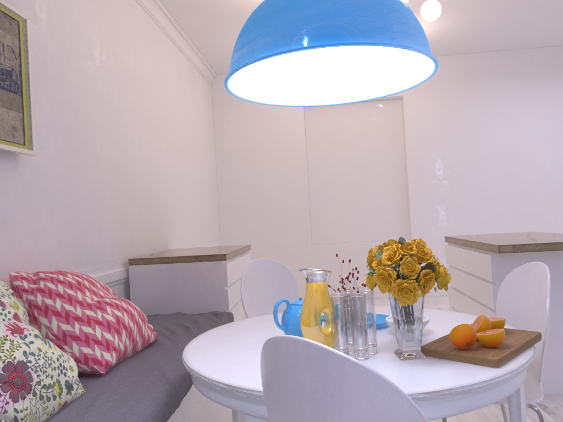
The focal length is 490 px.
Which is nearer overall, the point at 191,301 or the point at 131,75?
the point at 191,301

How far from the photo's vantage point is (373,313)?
1453 millimetres

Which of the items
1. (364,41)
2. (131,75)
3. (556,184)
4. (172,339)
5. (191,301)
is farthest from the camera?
(556,184)

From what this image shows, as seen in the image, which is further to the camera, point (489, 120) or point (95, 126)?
point (489, 120)

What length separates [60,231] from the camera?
2.49 metres

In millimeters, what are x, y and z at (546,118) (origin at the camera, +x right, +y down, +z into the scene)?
(3188, -1113, 5859)

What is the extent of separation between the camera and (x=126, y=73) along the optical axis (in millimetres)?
3475

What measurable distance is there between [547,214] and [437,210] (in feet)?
4.25

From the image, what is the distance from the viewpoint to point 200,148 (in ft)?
17.9

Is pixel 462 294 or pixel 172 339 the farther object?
pixel 462 294

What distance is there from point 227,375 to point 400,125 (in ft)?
17.4

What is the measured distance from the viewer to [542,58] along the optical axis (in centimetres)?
587

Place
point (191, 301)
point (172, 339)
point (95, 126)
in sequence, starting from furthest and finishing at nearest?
1. point (191, 301)
2. point (95, 126)
3. point (172, 339)

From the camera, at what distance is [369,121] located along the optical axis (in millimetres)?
6184

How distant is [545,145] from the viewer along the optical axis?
19.2 feet

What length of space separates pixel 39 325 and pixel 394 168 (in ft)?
16.3

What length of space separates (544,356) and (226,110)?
5211 mm

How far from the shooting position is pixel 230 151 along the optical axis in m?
6.20

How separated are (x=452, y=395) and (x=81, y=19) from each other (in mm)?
2788

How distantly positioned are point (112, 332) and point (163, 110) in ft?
8.78

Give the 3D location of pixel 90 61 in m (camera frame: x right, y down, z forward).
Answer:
(-1.15, -0.90, 2.93)

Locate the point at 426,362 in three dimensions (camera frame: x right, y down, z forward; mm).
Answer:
(399, 419, 1344)

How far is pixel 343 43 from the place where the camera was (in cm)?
104
